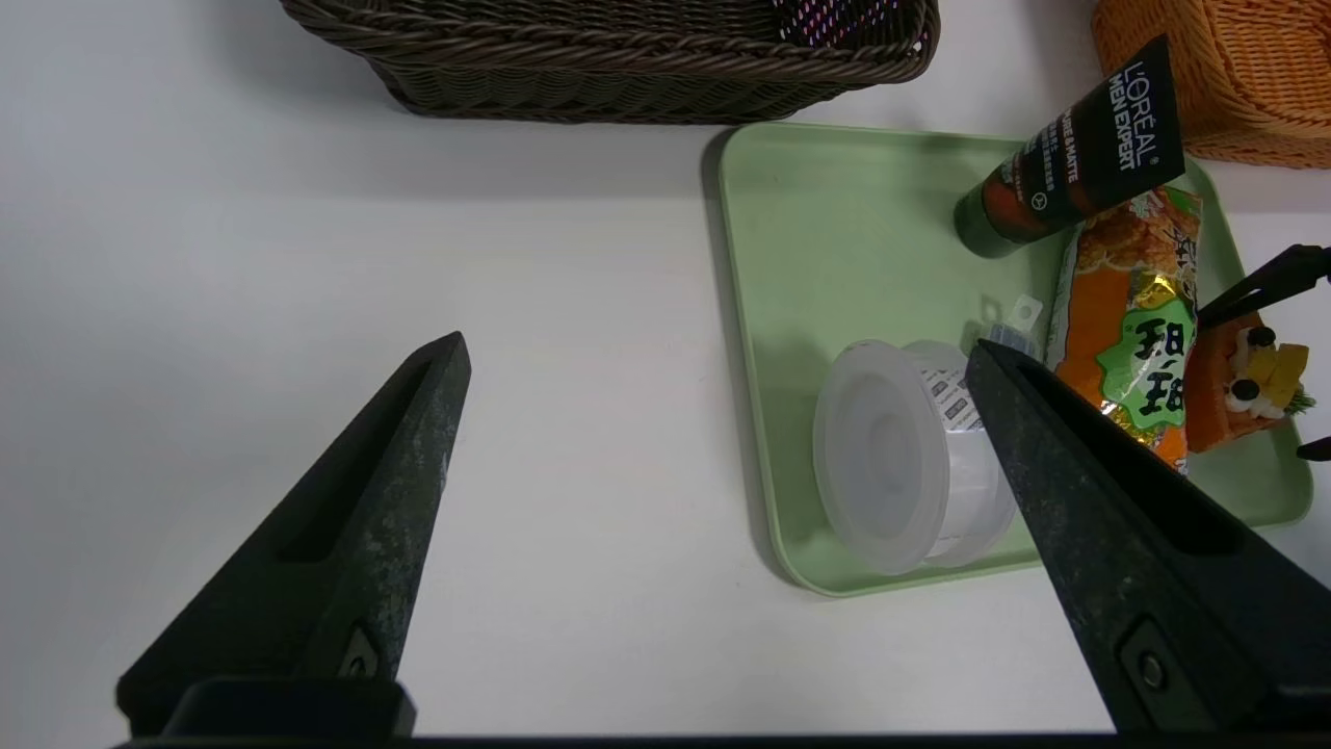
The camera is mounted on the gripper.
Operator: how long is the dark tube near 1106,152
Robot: It's about 12.5 cm long.
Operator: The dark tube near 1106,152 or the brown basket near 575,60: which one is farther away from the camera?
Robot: That would be the dark tube.
